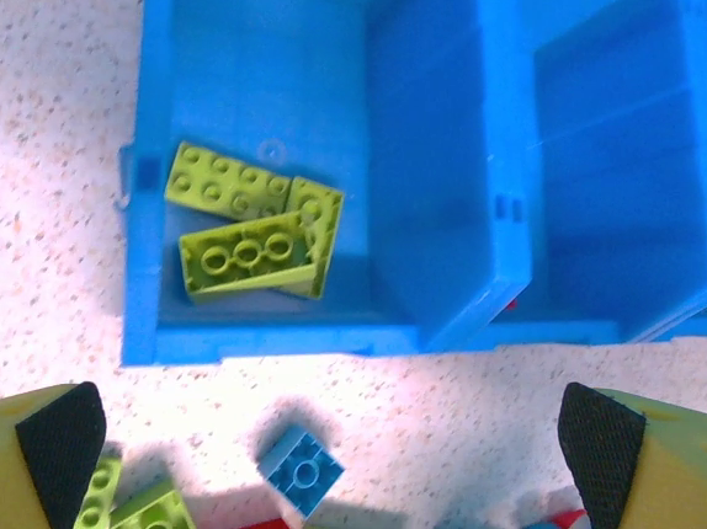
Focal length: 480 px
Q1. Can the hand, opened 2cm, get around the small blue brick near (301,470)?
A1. Nope

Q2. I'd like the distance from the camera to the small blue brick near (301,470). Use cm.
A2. The camera is 25.4cm from the small blue brick near (301,470).

